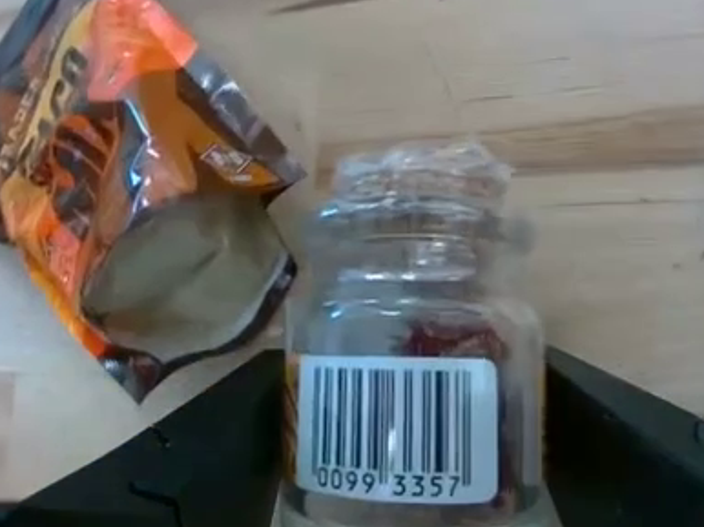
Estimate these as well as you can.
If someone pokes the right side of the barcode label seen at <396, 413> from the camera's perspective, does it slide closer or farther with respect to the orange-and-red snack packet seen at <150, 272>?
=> Closer.
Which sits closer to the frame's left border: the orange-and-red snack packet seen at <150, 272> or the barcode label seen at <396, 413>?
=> The orange-and-red snack packet.
